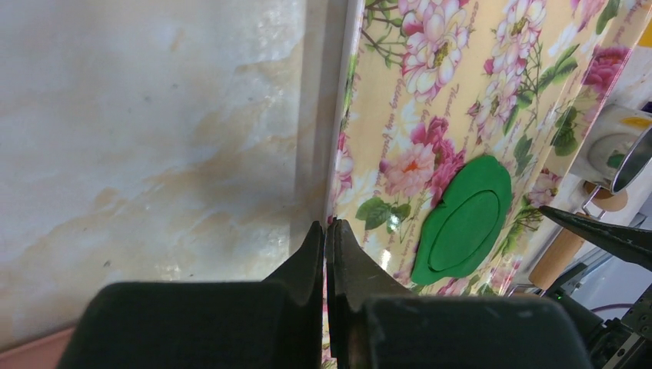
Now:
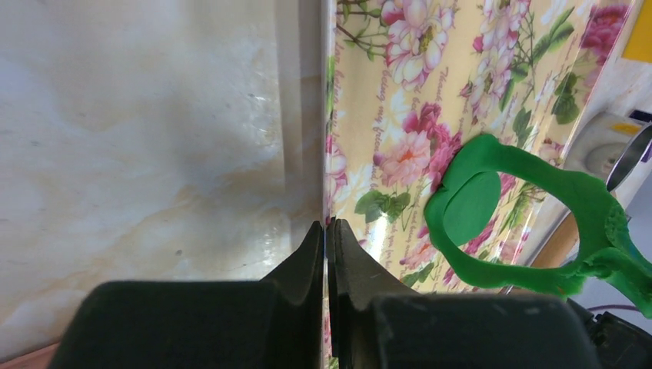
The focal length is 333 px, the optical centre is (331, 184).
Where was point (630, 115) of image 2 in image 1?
[643, 108]
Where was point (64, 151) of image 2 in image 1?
out of view
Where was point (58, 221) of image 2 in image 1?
out of view
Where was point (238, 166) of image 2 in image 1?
[169, 165]
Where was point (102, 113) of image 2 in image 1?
out of view
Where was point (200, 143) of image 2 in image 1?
[116, 139]
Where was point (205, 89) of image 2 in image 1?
[114, 76]
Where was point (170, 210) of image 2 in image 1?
[88, 215]
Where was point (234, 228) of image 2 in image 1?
[174, 234]
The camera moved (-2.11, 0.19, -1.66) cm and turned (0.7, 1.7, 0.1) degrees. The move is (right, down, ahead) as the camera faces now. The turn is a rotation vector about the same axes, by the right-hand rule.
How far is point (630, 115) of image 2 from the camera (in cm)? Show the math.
Match in image 1: (643, 108)
Lens distortion: small
With the camera's turn undone = (643, 108) rotated by (-0.7, -1.7, -0.1) degrees = (624, 114)
Disparity in x = 624 − 630 = -6 px, too small to triangulate
Depth by eye ≈ 34.4 cm
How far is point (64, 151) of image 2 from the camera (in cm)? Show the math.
Match in image 1: out of view, so can't triangulate
Depth by eye ≈ 9.0 cm
